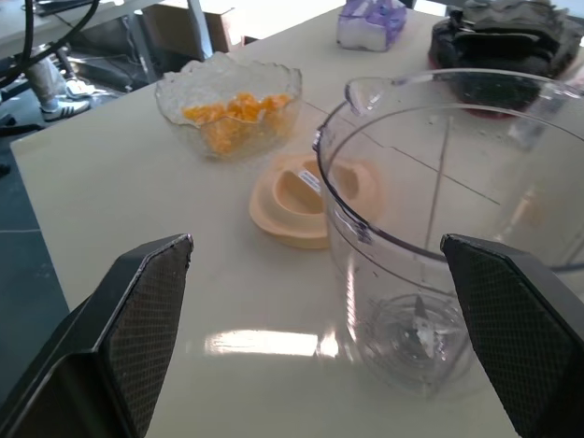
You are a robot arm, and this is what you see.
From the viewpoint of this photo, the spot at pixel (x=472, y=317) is 86 mm away.
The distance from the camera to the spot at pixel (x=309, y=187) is 368 mm.
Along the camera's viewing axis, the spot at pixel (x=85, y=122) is 585 mm out.
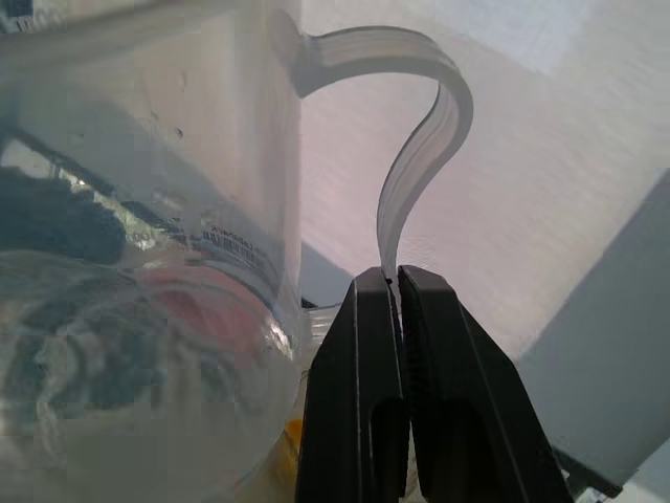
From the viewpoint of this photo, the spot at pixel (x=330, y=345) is 71 mm away.
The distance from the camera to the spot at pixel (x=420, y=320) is 74 mm.
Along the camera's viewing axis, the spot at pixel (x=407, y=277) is 87 mm out.
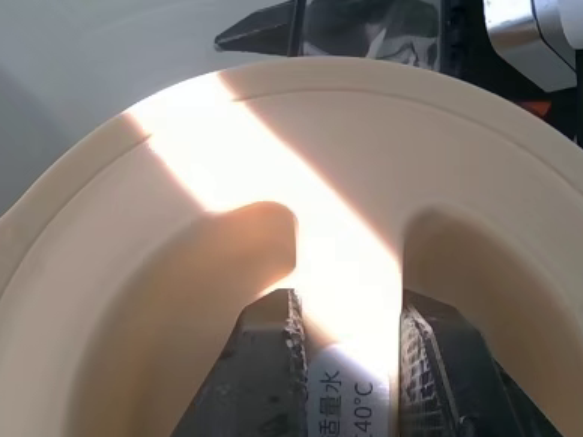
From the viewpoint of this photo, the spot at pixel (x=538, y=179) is 100 mm away.
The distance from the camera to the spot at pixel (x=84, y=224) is 97 mm.
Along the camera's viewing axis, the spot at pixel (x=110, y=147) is 100 mm out.
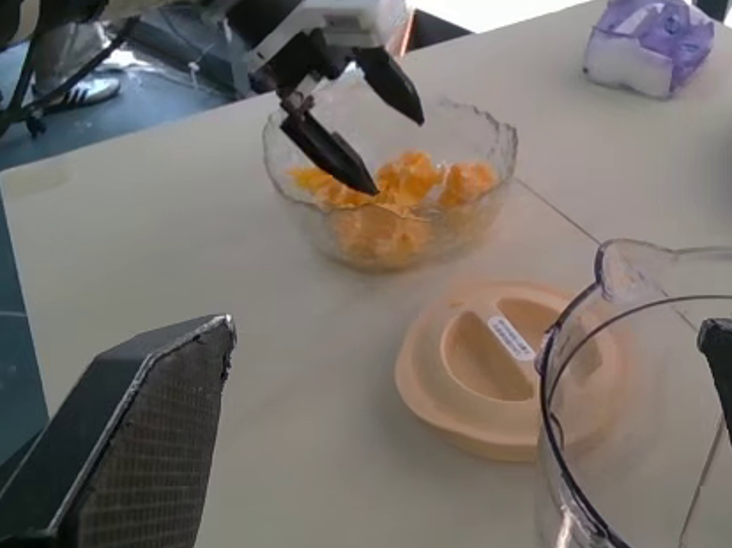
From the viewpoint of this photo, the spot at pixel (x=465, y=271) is 491 mm away.
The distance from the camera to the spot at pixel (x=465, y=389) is 377 mm.
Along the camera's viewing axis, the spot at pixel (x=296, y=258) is 518 mm out.
